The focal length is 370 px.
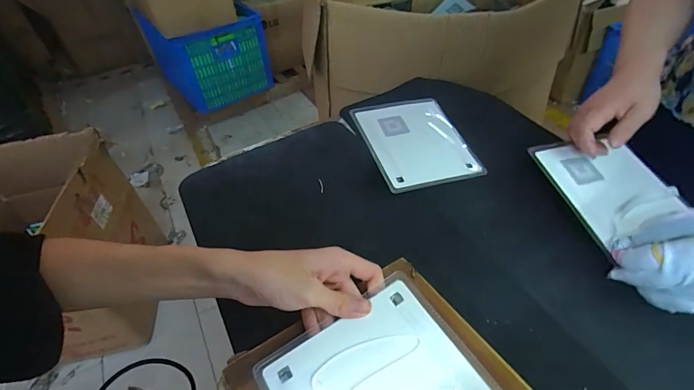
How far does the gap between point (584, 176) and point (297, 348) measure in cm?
39.5

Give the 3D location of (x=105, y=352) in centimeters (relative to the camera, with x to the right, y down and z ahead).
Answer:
(-72.8, 47.5, 110.5)

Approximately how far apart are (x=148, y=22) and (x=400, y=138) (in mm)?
1599

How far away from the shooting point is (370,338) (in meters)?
0.31

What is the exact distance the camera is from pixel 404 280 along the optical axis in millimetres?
344

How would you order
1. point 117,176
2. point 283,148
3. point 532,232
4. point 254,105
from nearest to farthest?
point 532,232 < point 283,148 < point 117,176 < point 254,105

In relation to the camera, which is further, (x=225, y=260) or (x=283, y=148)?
(x=283, y=148)

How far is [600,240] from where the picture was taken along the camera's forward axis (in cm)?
40.6

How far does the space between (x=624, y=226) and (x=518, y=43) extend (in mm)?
449

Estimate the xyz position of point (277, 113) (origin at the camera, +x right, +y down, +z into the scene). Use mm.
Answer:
(-383, -449, 2025)

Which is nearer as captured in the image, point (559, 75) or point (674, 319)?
point (674, 319)

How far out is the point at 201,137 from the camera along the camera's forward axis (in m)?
1.98

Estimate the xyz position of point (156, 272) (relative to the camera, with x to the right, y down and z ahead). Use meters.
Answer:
(-0.167, 0.069, 0.323)

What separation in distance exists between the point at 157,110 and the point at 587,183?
2150 mm

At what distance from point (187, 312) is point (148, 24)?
4.231 ft

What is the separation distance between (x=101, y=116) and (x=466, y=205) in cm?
207.1

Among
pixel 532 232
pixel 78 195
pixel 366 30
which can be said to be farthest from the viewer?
pixel 78 195

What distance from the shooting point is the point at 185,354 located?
114.7cm

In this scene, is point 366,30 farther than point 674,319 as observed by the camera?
Yes

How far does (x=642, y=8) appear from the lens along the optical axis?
0.47 m

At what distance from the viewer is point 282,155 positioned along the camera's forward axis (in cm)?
62.6

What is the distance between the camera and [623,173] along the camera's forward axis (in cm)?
46.0

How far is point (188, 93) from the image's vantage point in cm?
190.3
